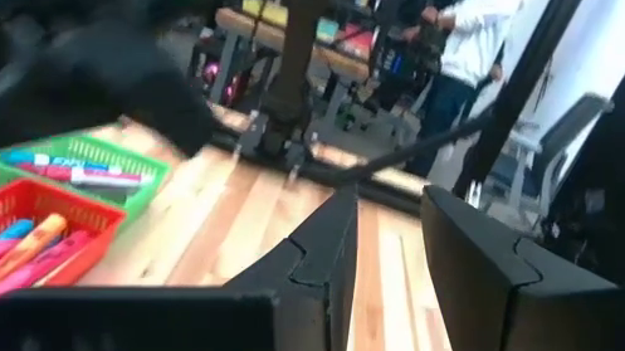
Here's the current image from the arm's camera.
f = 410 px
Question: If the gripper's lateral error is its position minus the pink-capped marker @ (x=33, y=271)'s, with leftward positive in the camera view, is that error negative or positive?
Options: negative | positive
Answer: negative

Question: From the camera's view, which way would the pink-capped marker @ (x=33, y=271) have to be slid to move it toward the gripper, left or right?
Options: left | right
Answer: right

